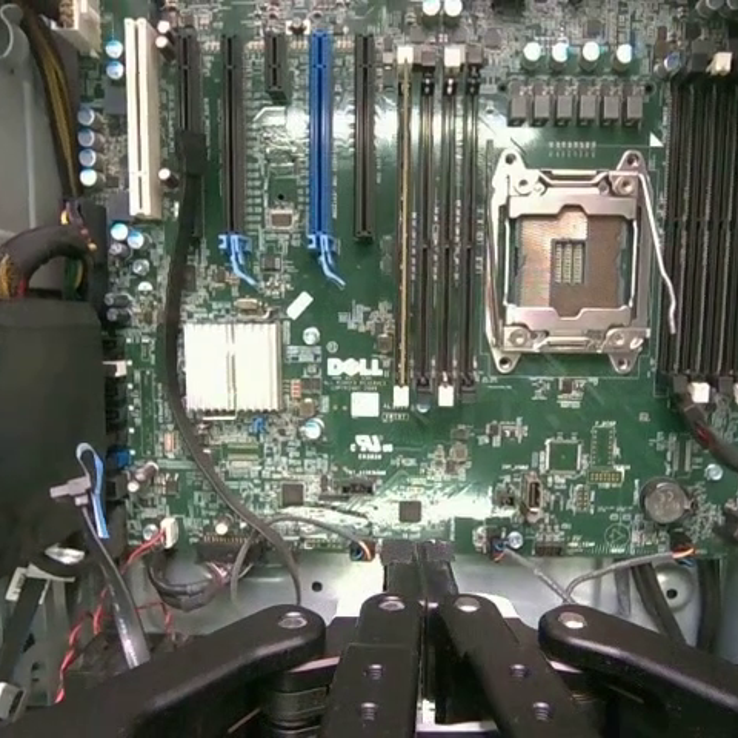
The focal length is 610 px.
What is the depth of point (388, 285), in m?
0.29
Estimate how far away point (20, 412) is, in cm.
21.6
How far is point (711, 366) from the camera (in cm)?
28.3
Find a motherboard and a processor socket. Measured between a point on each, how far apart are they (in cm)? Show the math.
Motherboard: at (480, 229), depth ≈ 28.4 cm
Processor socket: at (568, 265), depth ≈ 28.3 cm
Offset in the image plane ≈ 4.4 cm
Depth offset = 28.4 − 28.3 = 0.1 cm
Total distance = √(offset in the image plane² + depth offset²) = √(4.4² + 0.1²) = 4.4 cm
